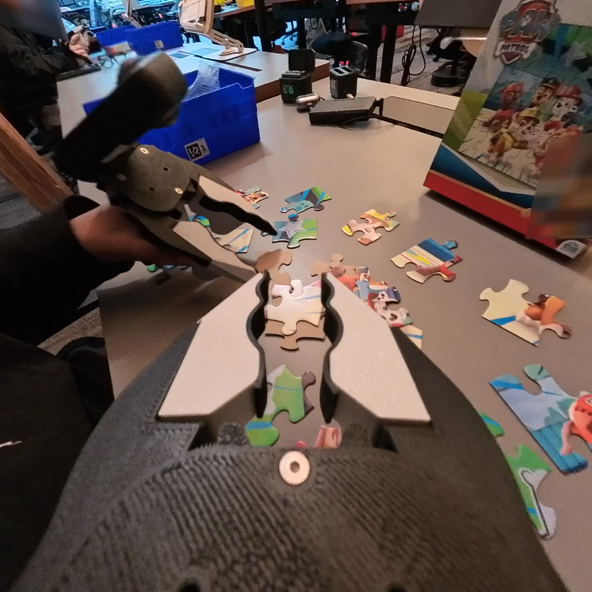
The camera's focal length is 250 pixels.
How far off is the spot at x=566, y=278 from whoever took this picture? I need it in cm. 23.6
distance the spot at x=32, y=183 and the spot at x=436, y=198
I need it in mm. 2030
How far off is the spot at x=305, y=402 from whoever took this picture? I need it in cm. 19.9
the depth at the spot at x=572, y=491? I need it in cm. 14.9
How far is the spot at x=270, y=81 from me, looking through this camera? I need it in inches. 27.5
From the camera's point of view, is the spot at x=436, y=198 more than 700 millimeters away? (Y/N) N.
